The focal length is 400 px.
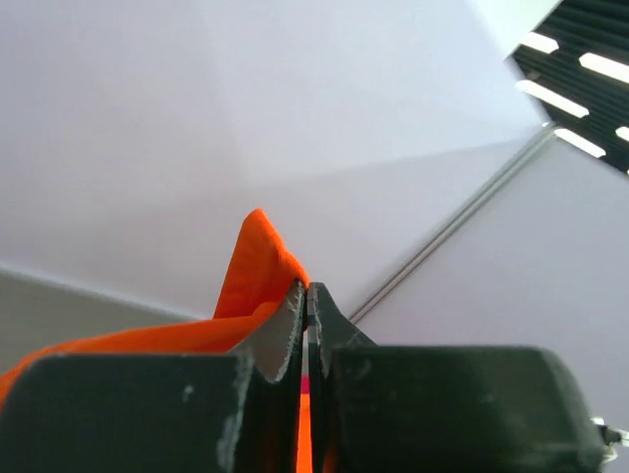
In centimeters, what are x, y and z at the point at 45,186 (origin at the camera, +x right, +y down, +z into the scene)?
(-47.1, -8.7, 68.9)

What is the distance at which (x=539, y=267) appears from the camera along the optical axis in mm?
937

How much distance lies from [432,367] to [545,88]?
365.2cm

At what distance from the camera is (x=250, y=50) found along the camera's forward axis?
0.657 m

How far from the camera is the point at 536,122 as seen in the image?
0.982 m

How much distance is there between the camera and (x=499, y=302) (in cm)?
96.5

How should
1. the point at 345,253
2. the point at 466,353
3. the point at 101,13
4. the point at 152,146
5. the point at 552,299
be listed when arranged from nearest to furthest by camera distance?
the point at 466,353, the point at 101,13, the point at 152,146, the point at 552,299, the point at 345,253

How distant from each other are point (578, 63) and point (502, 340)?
2.385m

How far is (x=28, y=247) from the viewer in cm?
74.9

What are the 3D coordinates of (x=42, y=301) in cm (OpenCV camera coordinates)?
(-51.4, 12.3, 74.3)

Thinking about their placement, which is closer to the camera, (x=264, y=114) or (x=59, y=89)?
(x=59, y=89)

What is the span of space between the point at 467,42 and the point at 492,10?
0.068 meters

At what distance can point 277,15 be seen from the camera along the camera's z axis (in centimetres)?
63.5

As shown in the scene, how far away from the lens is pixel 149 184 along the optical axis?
75.0 centimetres

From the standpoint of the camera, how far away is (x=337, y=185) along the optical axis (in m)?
0.900

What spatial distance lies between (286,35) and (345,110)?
0.186m

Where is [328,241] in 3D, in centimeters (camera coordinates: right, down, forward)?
(3.5, 1.1, 100.2)

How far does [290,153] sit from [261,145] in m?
0.065

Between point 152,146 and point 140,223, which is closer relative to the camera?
point 152,146

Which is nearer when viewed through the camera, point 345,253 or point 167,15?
point 167,15

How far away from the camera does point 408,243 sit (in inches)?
43.90

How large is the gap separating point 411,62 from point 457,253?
0.550 meters

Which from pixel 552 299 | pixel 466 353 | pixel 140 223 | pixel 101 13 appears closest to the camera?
pixel 466 353
